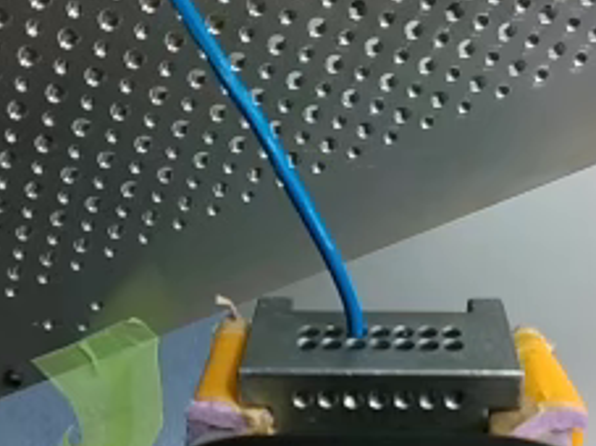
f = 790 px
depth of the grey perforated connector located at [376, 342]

11.7 cm, roughly.

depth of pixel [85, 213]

41.6 cm, roughly.

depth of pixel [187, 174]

40.5 cm, roughly.

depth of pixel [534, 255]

84.7 cm, roughly.

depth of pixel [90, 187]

40.6 cm, roughly.

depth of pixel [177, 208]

41.7 cm, roughly.

